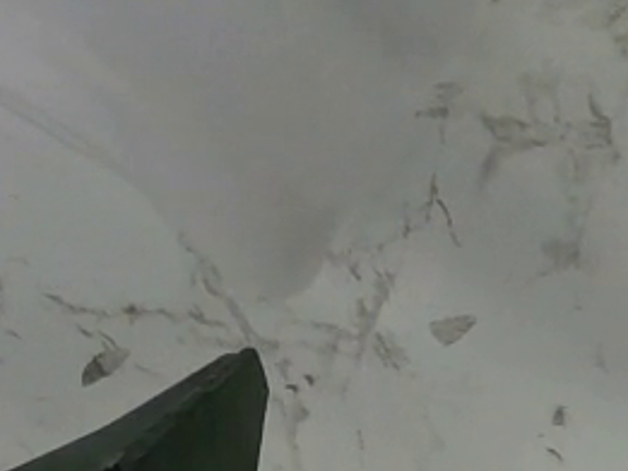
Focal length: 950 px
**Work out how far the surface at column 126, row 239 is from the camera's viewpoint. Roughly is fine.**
Approx. 23 cm

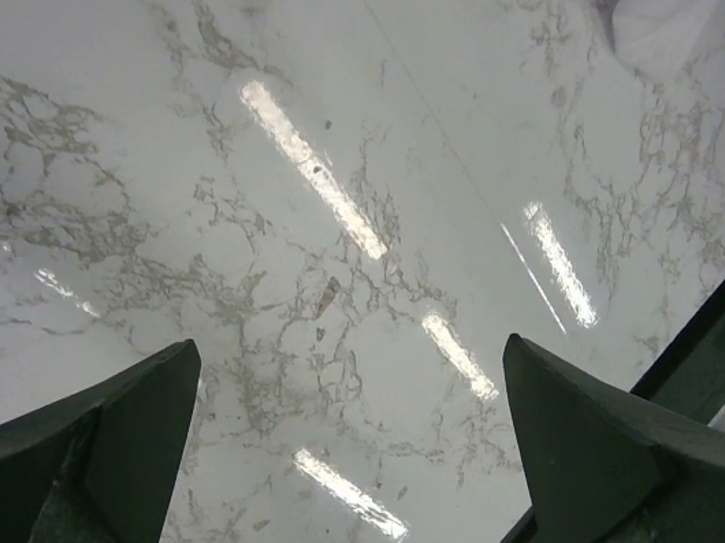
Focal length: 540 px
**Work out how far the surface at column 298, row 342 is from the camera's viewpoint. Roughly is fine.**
Approx. 30 cm

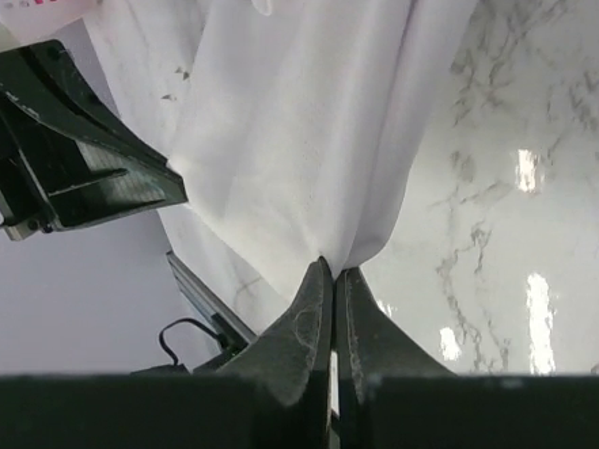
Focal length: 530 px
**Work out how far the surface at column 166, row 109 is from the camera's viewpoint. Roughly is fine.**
Approx. 54 cm

